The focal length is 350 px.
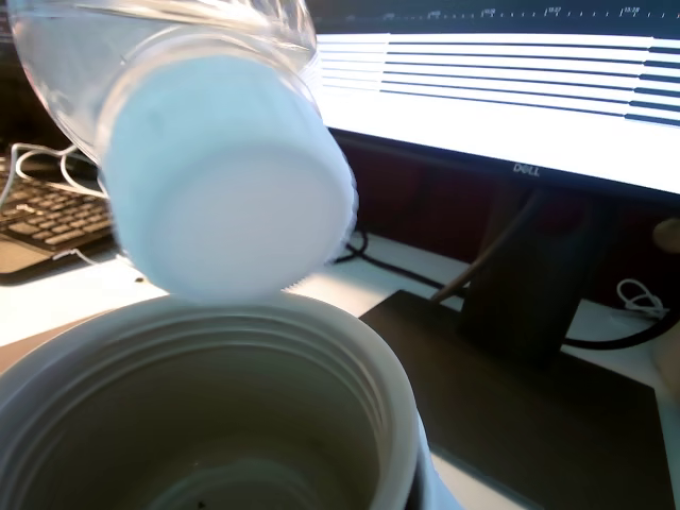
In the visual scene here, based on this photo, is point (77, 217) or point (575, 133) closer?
point (575, 133)

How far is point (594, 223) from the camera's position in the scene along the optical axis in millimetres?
231

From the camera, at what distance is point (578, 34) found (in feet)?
0.542

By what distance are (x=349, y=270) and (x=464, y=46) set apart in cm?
27.2

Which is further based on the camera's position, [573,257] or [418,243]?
[418,243]

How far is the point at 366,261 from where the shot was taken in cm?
46.4

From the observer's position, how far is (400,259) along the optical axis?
0.488m

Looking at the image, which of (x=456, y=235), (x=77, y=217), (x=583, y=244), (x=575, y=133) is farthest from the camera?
(x=456, y=235)

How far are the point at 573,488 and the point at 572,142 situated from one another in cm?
17.8

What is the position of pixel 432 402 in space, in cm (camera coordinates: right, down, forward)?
(5.8, 8.9, 22.9)

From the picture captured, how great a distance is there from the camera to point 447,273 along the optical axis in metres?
0.460

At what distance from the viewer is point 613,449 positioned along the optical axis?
0.684 ft

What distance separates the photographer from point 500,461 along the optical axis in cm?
19.3

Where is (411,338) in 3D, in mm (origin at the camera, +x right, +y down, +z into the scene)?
(57, 62, 294)

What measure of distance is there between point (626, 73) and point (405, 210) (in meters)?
0.385

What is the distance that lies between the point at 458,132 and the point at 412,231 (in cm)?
33.5

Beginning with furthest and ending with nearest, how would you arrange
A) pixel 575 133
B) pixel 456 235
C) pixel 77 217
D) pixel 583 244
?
pixel 456 235, pixel 77 217, pixel 583 244, pixel 575 133

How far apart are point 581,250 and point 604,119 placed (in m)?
0.102

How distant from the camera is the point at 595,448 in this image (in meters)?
0.208

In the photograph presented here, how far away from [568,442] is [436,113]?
0.708ft

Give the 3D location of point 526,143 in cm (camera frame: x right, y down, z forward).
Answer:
(9.9, -6.5, 18.9)

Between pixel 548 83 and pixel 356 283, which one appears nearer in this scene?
pixel 548 83

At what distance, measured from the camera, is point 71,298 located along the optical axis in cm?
28.8
